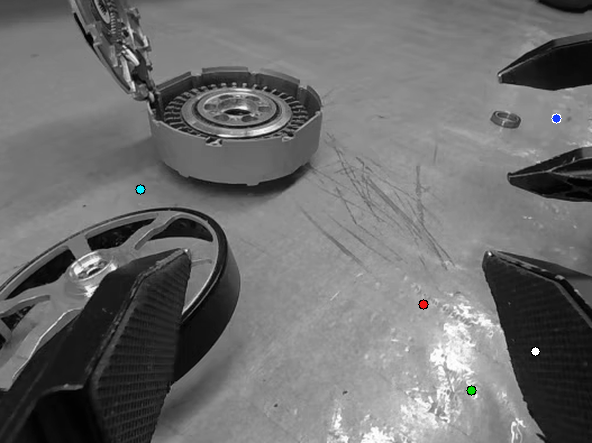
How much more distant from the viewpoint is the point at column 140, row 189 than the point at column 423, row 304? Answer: 4.8 centimeters
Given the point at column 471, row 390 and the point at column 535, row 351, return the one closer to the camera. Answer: the point at column 535, row 351
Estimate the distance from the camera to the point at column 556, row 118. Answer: 34.1 centimeters
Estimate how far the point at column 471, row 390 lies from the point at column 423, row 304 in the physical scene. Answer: 3.8 centimeters
